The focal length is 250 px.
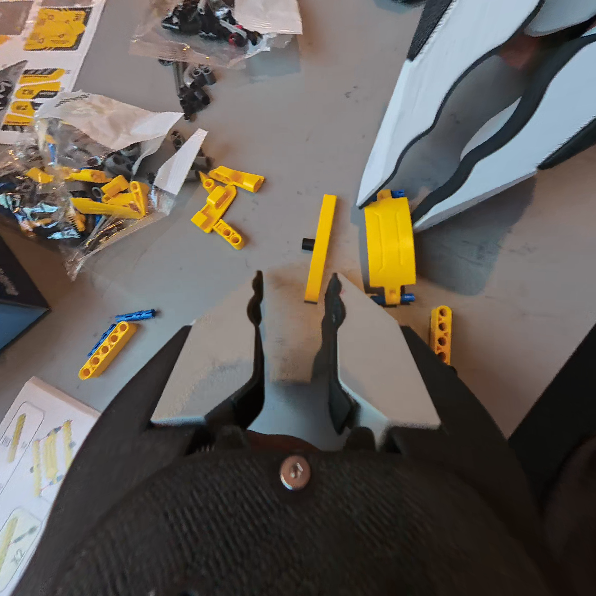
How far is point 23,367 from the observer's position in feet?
0.522

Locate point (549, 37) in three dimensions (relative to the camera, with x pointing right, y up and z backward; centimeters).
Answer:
(11.4, 11.8, -11.3)

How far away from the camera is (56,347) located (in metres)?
0.160

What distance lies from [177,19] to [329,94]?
0.493 ft

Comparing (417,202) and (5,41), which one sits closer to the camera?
(417,202)

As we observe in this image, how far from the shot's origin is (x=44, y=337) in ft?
0.533

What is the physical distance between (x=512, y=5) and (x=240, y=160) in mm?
149

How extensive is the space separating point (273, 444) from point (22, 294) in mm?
178

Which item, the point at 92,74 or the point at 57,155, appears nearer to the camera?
the point at 57,155

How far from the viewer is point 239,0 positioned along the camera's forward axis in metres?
0.170

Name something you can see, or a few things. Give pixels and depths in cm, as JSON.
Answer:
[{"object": "sticker sheet", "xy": [38, 64], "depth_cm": 21.8}, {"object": "instruction booklet", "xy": [29, 458], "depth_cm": 14.5}, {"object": "long yellow beam", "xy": [321, 248], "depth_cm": 15.4}, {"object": "curved yellow panel", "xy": [390, 245], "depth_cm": 14.1}, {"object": "grey table", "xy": [290, 135], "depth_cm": 18.2}]

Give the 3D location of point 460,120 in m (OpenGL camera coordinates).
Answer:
(0.112, 0.123, -0.173)

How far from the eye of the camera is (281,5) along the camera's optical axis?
180 millimetres

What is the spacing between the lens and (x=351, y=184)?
0.556 ft

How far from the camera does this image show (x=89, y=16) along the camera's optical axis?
227 millimetres

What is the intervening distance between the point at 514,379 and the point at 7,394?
0.980 ft

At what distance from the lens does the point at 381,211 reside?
147mm
